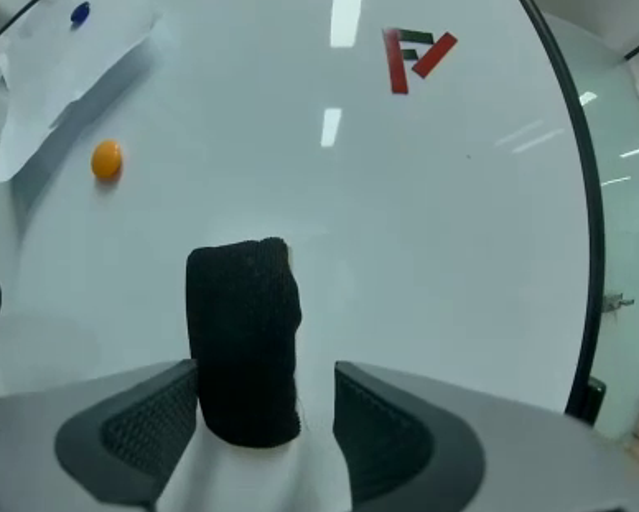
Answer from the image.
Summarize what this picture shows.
A two-fingered gripper is facing a dark, fabric-like block on a glossy white board, with an orange round magnet, some paper and a red and dark logo nearby.
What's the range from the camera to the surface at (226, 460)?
14.7 centimetres
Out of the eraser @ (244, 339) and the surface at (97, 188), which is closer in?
The eraser @ (244, 339)
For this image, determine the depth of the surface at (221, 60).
13.5 centimetres
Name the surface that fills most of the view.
A glossy whiteboard
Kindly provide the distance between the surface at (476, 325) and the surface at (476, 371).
3.1 centimetres
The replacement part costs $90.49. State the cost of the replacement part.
The replacement part costs $90.49.
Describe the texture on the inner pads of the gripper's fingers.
The inner pads have a dark, bumpy, grid-like texture.
